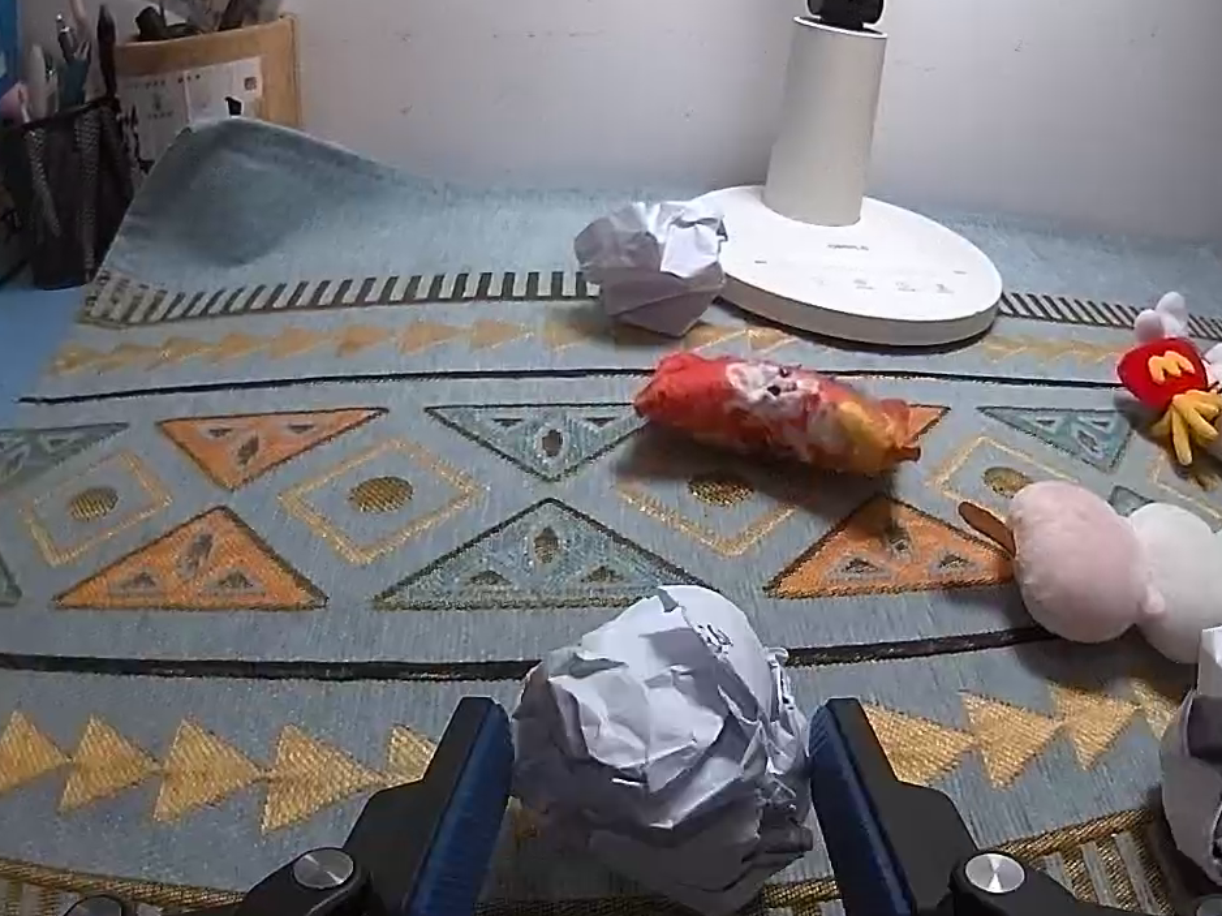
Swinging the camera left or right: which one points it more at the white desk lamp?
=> right
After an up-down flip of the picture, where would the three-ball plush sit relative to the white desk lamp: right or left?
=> right
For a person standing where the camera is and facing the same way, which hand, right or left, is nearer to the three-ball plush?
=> right
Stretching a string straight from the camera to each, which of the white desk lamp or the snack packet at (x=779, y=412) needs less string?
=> the snack packet
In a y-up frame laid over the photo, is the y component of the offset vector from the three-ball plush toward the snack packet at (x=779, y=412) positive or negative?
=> positive
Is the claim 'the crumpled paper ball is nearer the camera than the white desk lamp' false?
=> no
